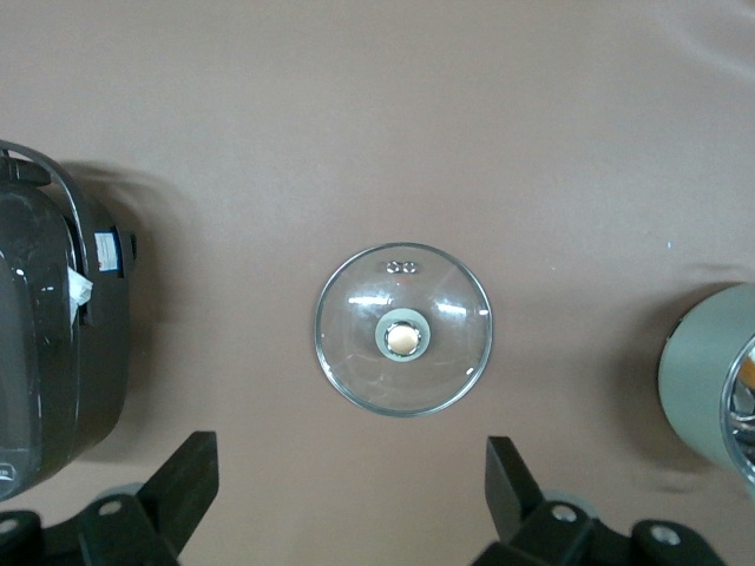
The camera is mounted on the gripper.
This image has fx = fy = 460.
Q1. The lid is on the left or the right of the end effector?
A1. Confirmed: right.

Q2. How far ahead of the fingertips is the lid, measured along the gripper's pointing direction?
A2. The lid: 15.8 inches.

